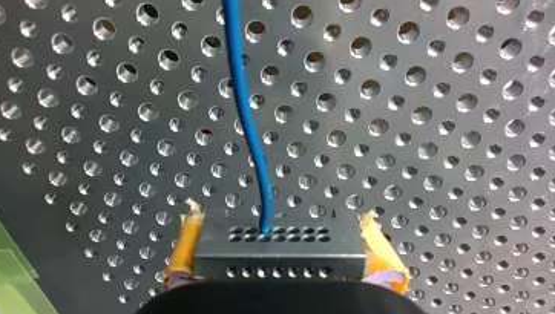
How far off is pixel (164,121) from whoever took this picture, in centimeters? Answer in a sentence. In camera coordinates, pixel (164,121) has a depth of 21.7 centimeters.
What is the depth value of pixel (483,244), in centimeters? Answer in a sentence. The estimated depth of pixel (483,244) from the camera is 25.9 centimeters.
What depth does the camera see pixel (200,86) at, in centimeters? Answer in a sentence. Relative to the camera, pixel (200,86) sits at a depth of 20.8 centimeters.
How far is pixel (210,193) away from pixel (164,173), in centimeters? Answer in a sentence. Taking depth into account, pixel (210,193) and pixel (164,173) are 2.6 centimeters apart.
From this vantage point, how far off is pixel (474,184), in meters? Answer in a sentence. Pixel (474,184) appears at a camera distance of 0.237 meters.
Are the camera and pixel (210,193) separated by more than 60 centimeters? No
